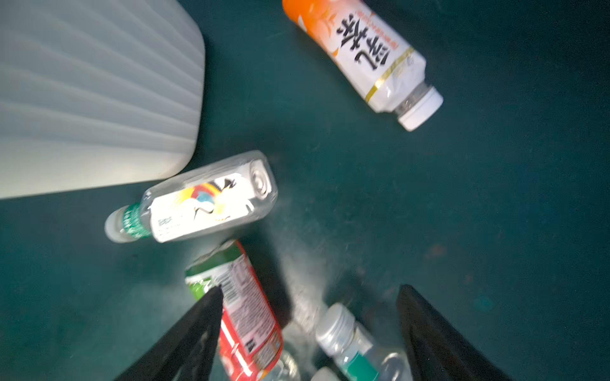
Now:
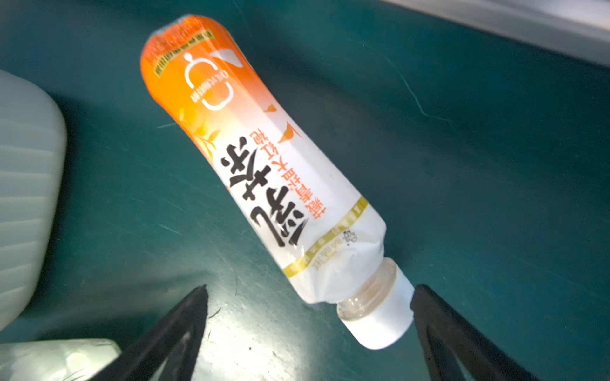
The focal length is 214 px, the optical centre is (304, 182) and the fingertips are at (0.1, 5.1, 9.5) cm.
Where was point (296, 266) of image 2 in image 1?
[382, 79]
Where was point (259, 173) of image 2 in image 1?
[362, 31]
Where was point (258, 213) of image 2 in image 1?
[360, 54]
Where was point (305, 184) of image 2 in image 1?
[386, 34]
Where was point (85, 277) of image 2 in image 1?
[226, 138]
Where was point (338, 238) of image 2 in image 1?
[404, 61]
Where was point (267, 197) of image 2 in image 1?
[367, 43]
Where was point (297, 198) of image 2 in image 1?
[384, 41]
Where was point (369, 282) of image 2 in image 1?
[416, 89]
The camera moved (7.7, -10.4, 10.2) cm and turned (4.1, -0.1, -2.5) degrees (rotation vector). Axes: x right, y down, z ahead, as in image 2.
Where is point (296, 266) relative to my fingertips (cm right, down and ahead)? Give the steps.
In image 1: (382, 79)
Lens distortion: small, but non-square pixels can throw off triangulation
Depth by eye ≈ 9.6 cm
Right of the camera ≈ -0.4 cm
Down from the camera ≈ 3.5 cm
Offset = (right, down, depth) − fingertips = (-0.4, 3.5, 9.6) − (0.1, 5.1, 9.5) = (-0.5, -1.6, 0.1) cm
Between the fingers? maybe
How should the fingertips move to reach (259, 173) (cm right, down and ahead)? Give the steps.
In image 1: (362, 31)
Lens distortion: small, but non-square pixels can throw off triangulation
Depth by eye ≈ 10.0 cm
Right of the camera = (x − centre x) × depth ÷ focal length = (259 − 304) × 10.0 ÷ 214 = -2.1 cm
Down from the camera = (y − centre y) × depth ÷ focal length = (173 − 182) × 10.0 ÷ 214 = -0.4 cm
Offset = (right, down, depth) − fingertips = (-2.1, -0.4, 10.0) − (0.1, 5.1, 9.5) = (-2.2, -5.5, 0.5) cm
Between the fingers? no
